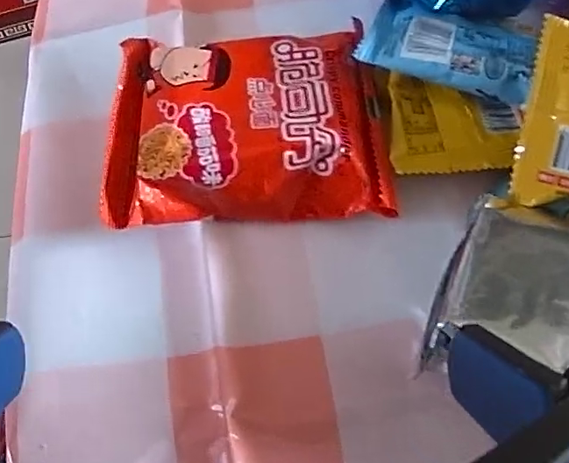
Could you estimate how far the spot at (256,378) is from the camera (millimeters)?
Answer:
about 212mm
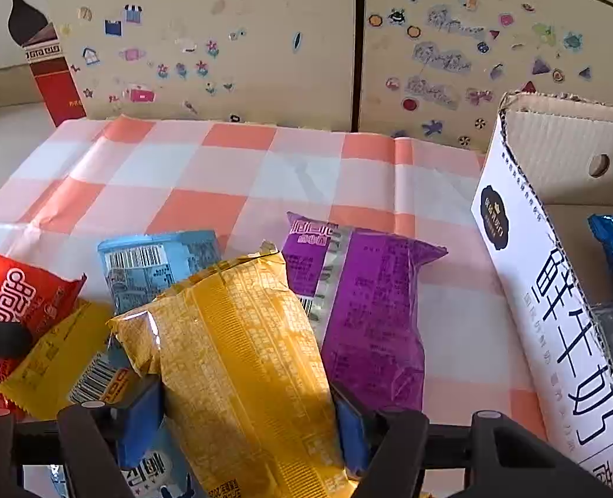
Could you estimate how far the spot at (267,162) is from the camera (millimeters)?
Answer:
about 314mm
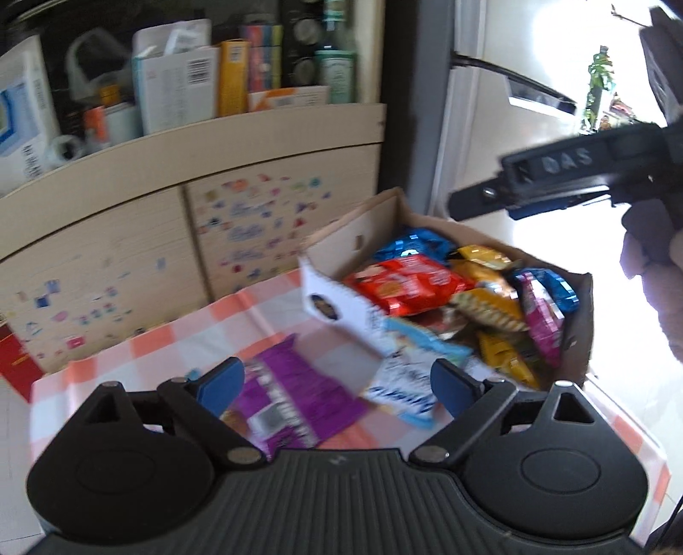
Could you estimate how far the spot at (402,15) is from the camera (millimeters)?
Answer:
about 342mm
